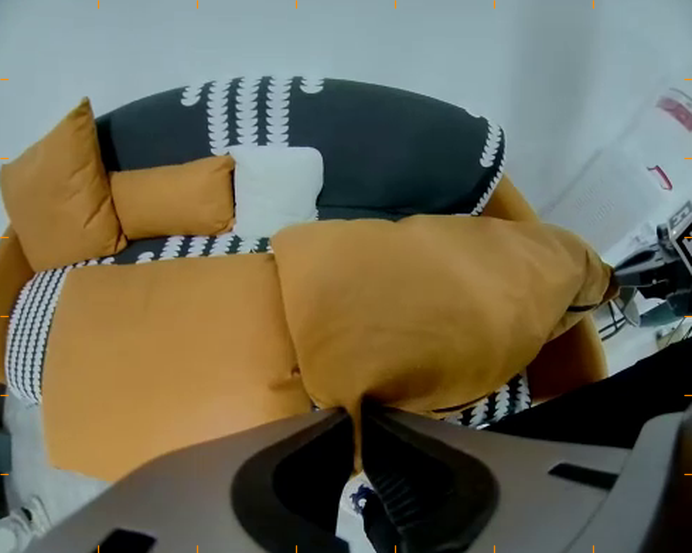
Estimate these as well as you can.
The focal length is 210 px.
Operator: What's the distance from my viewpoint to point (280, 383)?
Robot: 21.6 centimeters
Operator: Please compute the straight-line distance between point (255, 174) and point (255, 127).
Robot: 10.9 centimeters
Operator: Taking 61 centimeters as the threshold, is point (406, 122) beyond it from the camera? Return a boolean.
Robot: False
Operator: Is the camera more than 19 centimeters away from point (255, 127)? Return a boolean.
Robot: True
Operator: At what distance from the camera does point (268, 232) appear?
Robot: 48.1 centimeters
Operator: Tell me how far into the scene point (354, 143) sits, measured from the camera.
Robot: 46.7 centimeters
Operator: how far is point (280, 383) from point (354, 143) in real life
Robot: 50.9 centimeters
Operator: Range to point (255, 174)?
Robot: 43.6 centimeters
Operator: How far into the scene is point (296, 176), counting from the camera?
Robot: 46.1 centimeters
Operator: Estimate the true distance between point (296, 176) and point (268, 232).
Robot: 14.3 centimeters
